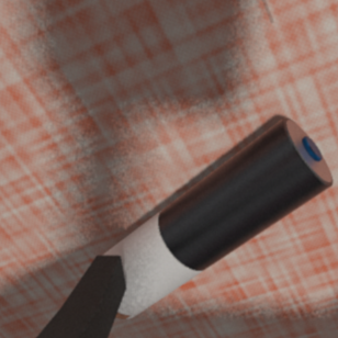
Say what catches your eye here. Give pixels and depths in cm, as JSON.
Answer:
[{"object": "battery", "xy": [220, 214], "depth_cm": 10.6}]

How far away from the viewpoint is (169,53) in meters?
0.110

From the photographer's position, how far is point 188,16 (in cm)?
10.5

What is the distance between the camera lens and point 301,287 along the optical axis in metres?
0.133

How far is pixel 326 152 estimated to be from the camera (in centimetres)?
11.3

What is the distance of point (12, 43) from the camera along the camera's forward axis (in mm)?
116

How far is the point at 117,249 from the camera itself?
0.125 m
